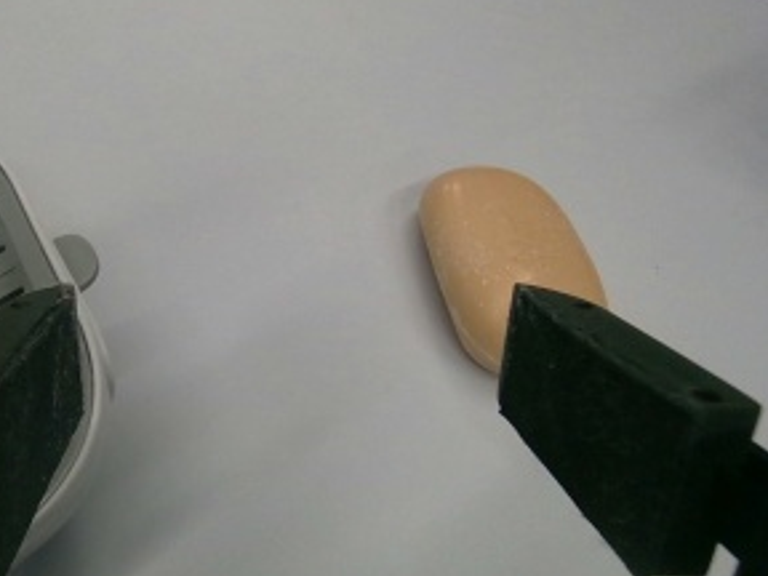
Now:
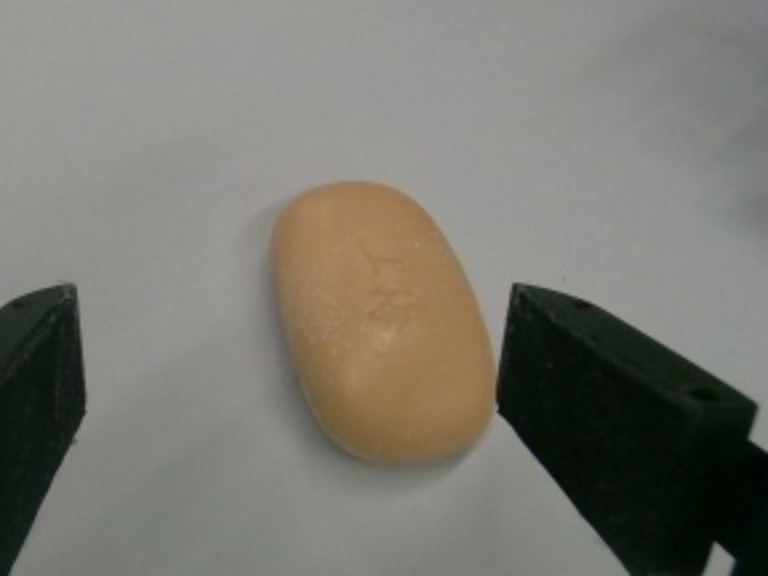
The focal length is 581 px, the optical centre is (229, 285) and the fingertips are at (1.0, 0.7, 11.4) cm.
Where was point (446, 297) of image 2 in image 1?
[571, 253]
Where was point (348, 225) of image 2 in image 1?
[488, 194]
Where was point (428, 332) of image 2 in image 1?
[559, 274]
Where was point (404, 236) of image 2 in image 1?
[531, 207]
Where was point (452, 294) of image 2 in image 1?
[575, 251]
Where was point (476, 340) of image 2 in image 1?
[595, 285]
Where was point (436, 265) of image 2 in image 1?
[560, 230]
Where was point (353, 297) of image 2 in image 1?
[498, 244]
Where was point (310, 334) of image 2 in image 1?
[463, 269]
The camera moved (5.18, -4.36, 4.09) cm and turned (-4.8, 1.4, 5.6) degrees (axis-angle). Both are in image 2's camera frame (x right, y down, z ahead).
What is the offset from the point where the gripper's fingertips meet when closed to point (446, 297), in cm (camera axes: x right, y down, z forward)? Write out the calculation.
Match in image 1: (571, 253)
Lens distortion: small
With the camera's turn undone = (571, 253) rotated by (4.8, -1.4, -5.6) degrees = (549, 172)
Parallax in y = 172 − 297 = -125 px
Pixels from centre = 172 − 285 = -113 px
Depth = (focal length × move down − pixels from centre × move ahead) / parallax = (581 × (-4.36) − (-113) × 4.09) / (-125) = (-2533.16 − (-462.17)) / (-125) = -2070.99 / (-125) = 16.6 cm
Right of the camera = (x − centre x) × depth / focal length = (446 − 229) × 16.6 / 581 = 6.2 cm
Down from the camera = (y − centre y) × depth / focal length = (297 − 285) × 16.6 / 581 = 0.3 cm
Offset = (right, down, depth) − fingertips = (6.2, 0.3, 16.6) − (1.0, 0.7, 11.4) = (5.2, -0.4, 5.2) cm
Between the fingers? no
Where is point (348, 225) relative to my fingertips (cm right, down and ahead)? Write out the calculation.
Match in image 1: (488, 194)
Lens distortion: small
With the camera's turn undone = (488, 194) rotated by (4.8, -1.4, -5.6) degrees = (463, 120)
Parallax in x = 463 − 348 = 115 px
Pixels from centre = 463 − 229 = 234 px
Depth = (focal length × move right − pixels from centre × move ahead) / parallax = (581 × 5.18 − 234 × 4.09) / 115 = (3009.58 − 957.06) / 115 = 2052.52 / 115 = 17.8 cm
Right of the camera = (x − centre x) × depth / focal length = (348 − 229) × 17.8 / 581 = 3.6 cm
Down from the camera = (y − centre y) × depth / focal length = (225 − 285) × 17.8 / 581 = -1.8 cm
Offset = (right, down, depth) − fingertips = (3.6, -1.8, 17.8) − (1.0, 0.7, 11.4) = (2.6, -2.5, 6.4) cm
Between the fingers? no
